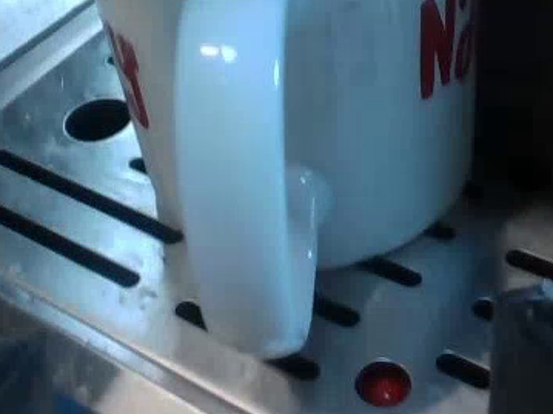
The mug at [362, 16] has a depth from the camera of 16.6cm.
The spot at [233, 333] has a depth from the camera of 15.8cm.
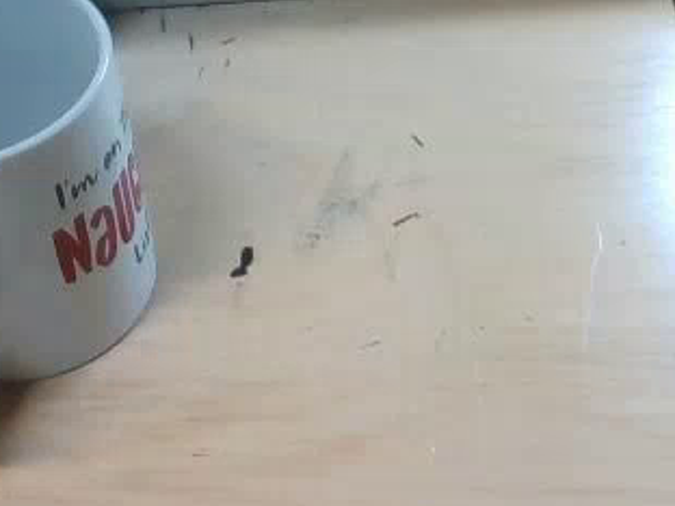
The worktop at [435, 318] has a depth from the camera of 41.0cm.
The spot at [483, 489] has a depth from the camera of 37.0cm.
